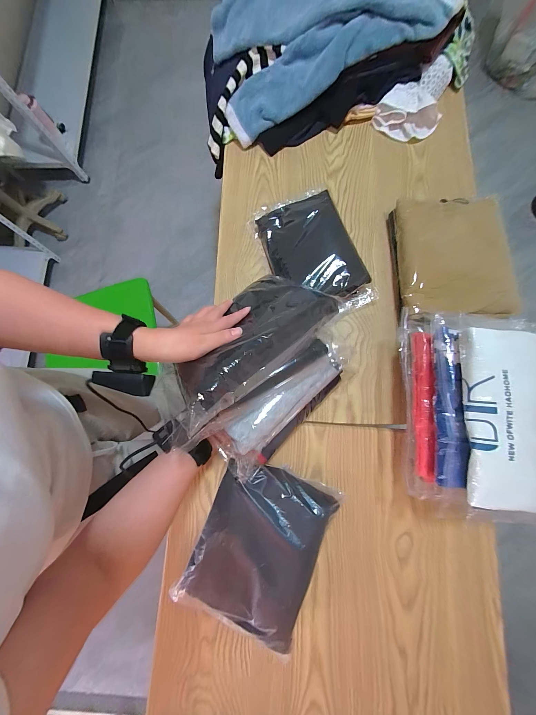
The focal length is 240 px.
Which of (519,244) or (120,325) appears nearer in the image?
(120,325)

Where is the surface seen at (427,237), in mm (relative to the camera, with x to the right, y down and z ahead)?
(326, -245, 500)

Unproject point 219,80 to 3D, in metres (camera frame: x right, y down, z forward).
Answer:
(-0.127, -0.731, 0.647)

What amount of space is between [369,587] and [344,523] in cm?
11.2

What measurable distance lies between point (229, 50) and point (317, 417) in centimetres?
87.9

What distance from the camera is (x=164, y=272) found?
1436 mm

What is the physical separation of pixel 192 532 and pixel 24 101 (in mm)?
1926

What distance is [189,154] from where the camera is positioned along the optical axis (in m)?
1.58

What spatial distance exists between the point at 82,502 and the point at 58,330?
0.848 ft

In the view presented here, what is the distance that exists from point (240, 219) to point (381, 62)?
48.1cm

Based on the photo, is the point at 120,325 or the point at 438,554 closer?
the point at 120,325

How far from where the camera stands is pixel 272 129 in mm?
593

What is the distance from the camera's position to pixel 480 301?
0.47 meters

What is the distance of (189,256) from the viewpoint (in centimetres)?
141.3

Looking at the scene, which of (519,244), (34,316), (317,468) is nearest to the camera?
(34,316)

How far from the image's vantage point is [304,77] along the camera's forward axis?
22.09 inches

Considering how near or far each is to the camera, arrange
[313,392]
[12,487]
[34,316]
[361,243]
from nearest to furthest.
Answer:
[12,487]
[34,316]
[313,392]
[361,243]

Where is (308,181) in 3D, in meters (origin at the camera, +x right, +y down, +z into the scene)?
(0.097, -0.420, 0.584)

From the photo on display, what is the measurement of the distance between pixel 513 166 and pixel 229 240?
200.7cm

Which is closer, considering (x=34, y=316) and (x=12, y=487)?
(x=12, y=487)

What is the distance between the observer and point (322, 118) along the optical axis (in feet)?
1.96

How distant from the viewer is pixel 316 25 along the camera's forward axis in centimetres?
53.3

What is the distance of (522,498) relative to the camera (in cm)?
30.1
